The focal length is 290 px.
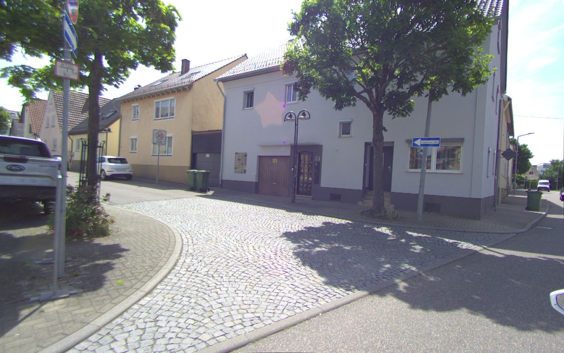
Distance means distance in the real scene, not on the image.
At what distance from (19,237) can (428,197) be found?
467 inches

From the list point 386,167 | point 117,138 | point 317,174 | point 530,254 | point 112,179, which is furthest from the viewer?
point 117,138

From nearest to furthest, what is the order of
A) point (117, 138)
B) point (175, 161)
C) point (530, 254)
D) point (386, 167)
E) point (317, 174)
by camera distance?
point (530, 254), point (386, 167), point (317, 174), point (175, 161), point (117, 138)

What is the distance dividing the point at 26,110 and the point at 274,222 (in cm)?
5130

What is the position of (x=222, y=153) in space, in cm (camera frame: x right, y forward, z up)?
(-378, 1780, 148)

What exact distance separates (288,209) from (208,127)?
1330 centimetres

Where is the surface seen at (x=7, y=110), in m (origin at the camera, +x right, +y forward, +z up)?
(-51.70, 54.01, 12.23)

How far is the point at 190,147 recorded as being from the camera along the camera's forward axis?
1990 centimetres

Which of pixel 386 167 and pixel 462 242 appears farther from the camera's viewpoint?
pixel 386 167

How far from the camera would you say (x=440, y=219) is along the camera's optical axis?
9410 millimetres

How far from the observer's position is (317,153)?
14.0m

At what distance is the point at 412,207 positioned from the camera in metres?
11.5

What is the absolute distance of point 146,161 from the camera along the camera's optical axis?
22.7 metres

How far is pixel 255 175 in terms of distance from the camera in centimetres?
1639

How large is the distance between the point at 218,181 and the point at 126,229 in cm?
1164

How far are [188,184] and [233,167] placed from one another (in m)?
2.84

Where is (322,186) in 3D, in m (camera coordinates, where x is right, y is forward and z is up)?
(1.83, 13.86, -0.34)

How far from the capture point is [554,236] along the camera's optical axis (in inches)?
322

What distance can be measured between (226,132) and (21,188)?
1210 centimetres

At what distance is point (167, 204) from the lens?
10.3 metres

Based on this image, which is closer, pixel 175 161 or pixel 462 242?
pixel 462 242

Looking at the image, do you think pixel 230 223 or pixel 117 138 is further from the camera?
pixel 117 138

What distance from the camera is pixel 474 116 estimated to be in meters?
10.3
